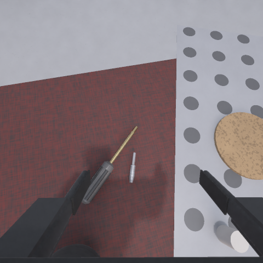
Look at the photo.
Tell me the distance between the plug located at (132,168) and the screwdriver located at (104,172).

roughly 3.7 centimeters

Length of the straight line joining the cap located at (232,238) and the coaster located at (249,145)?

roughly 13.1 centimeters

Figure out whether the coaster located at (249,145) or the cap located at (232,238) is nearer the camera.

the cap

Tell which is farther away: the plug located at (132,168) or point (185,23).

point (185,23)

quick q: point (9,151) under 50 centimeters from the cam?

yes

